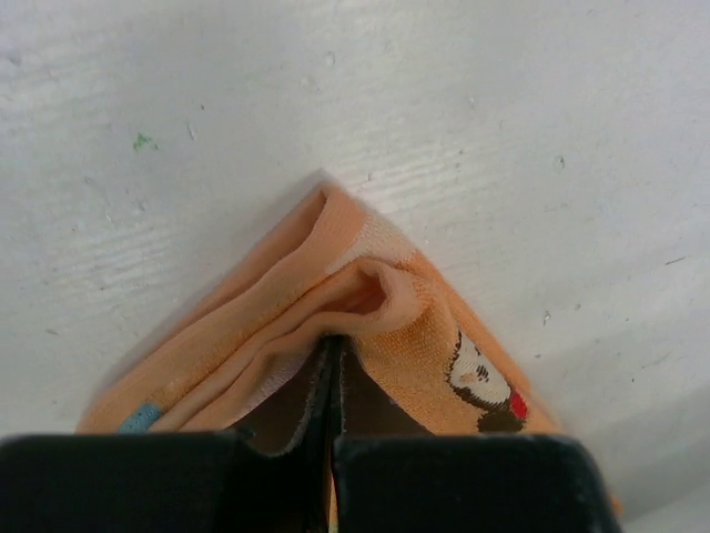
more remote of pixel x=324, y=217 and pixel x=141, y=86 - Pixel x=324, y=217.
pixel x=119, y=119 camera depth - 108mm.
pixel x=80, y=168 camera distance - 110mm.
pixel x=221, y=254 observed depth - 130mm.
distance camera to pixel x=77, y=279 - 122mm.
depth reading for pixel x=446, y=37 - 119mm.
